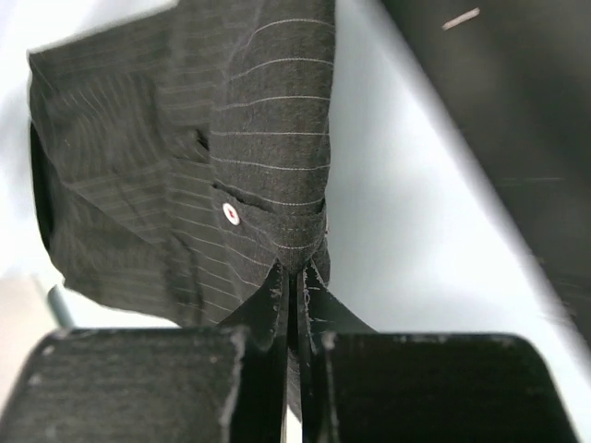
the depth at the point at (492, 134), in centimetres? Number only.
19.0
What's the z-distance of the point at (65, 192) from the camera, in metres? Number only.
0.385
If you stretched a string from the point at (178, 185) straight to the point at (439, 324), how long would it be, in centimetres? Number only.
22.0
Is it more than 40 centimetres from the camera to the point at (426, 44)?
no
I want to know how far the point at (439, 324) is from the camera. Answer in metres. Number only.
0.224
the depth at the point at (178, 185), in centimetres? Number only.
29.5
